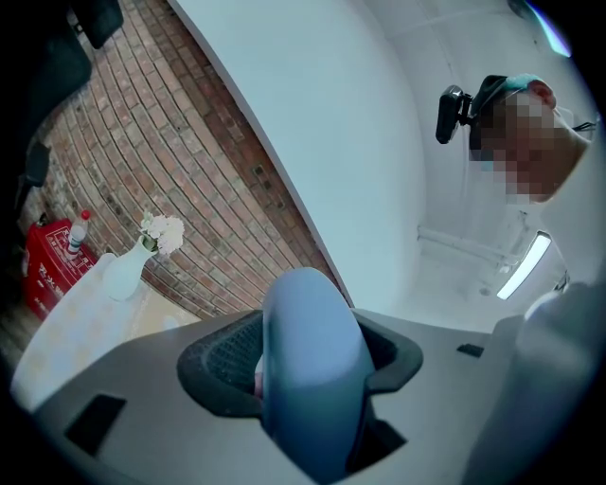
Input: Find how much deeper the point at (181, 306) is than the point at (181, 186) in this image. (Unit: metres) No need to be exact. Digits only.
Output: 0.12
Input: Find how much deeper the point at (423, 261) is than the point at (369, 156) in this image. (Unit: metres) No need to be exact. Digits only.
Output: 1.51
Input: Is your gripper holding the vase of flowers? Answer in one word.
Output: No
Input: Nearer to camera: the spot at (309, 365), or the point at (303, 237)?
Output: spot at (309, 365)
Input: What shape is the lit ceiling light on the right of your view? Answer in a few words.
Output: A long, narrow rectangle
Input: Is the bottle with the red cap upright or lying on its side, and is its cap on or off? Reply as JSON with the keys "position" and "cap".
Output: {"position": "upright", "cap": "on"}
Input: between the point at (306, 153) and the point at (238, 279) which is further from camera
Output: point at (238, 279)
